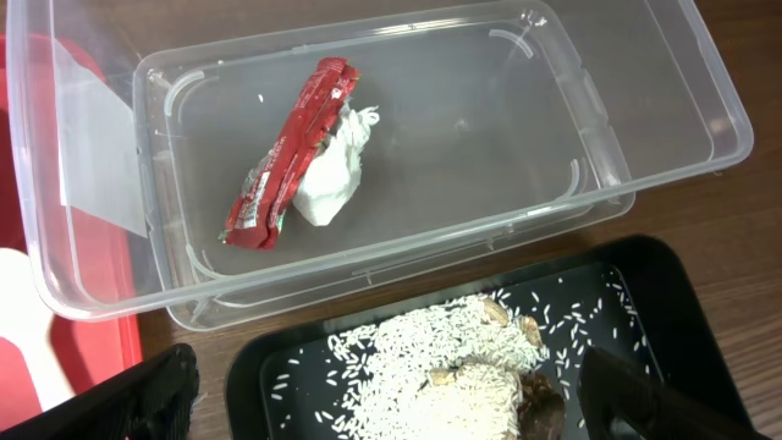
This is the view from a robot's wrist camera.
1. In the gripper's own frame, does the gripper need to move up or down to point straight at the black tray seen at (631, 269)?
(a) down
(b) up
a
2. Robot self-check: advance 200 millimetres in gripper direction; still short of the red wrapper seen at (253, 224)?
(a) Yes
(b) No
b
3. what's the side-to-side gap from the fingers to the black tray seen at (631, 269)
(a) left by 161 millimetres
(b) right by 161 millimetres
b
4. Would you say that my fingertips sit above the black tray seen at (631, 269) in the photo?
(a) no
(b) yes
a
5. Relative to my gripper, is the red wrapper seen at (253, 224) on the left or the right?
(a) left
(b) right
a
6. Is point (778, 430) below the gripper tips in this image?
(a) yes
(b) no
a
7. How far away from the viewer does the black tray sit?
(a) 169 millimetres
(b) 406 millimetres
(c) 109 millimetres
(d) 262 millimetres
d
